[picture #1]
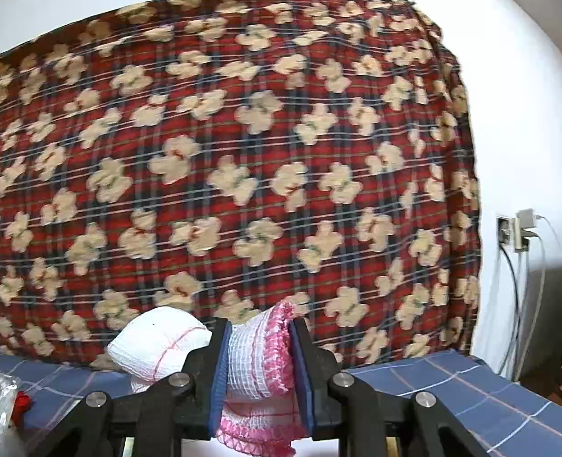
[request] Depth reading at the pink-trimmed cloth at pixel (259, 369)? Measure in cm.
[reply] 8.9 centimetres
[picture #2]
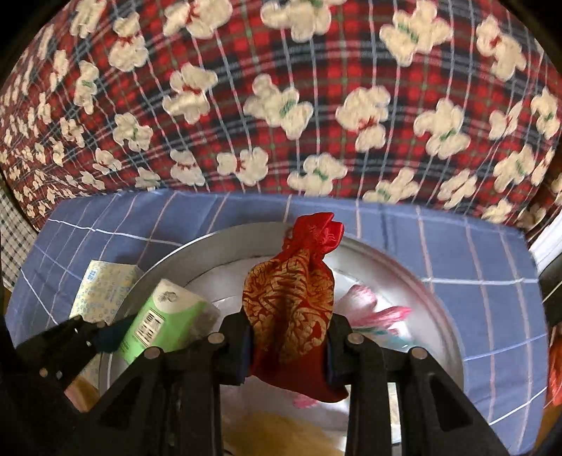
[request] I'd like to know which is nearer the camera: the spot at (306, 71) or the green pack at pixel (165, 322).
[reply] the green pack at pixel (165, 322)
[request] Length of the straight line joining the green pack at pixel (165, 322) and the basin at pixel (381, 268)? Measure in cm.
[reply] 16.0 centimetres
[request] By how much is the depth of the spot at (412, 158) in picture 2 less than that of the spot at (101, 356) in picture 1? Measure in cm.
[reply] 15.4 centimetres
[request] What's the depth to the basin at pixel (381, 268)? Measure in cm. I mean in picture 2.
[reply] 16.0 centimetres
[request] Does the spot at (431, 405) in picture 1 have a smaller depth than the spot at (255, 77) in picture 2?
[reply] yes
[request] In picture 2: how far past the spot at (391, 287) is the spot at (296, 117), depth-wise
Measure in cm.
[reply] 4.1 centimetres
